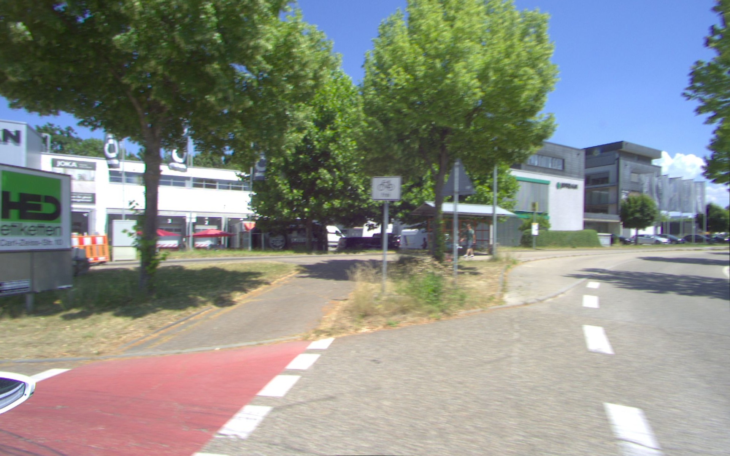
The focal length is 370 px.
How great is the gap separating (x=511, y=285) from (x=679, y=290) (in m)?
5.15

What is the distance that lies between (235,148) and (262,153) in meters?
0.97

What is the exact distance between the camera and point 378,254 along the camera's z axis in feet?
66.8

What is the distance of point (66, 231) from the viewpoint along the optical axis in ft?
23.8

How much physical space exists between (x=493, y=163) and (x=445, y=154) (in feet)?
8.40

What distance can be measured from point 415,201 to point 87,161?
35026 millimetres

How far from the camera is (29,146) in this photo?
3138 cm

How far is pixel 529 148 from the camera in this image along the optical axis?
11.7 meters

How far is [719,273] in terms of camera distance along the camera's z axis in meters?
16.0

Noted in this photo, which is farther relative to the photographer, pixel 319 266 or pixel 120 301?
pixel 319 266

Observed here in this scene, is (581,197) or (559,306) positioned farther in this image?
(581,197)

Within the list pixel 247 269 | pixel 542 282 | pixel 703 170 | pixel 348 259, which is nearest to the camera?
pixel 542 282

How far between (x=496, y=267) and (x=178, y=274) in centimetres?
1088

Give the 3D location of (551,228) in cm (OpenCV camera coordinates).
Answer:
(1533, -54, 3081)

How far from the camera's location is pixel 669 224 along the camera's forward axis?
4271 cm

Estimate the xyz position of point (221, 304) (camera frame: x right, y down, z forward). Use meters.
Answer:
(-2.96, 1.36, 7.65)

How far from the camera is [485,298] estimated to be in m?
7.39

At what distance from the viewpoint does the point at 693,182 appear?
4601 cm

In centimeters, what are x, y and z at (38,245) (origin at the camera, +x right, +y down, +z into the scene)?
(-562, 17, 641)

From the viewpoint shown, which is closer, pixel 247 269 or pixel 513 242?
pixel 247 269

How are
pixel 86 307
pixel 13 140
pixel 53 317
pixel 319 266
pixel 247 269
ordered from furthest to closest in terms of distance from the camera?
pixel 13 140, pixel 319 266, pixel 247 269, pixel 86 307, pixel 53 317

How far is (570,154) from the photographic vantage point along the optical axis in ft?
226

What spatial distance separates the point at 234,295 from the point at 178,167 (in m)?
12.6
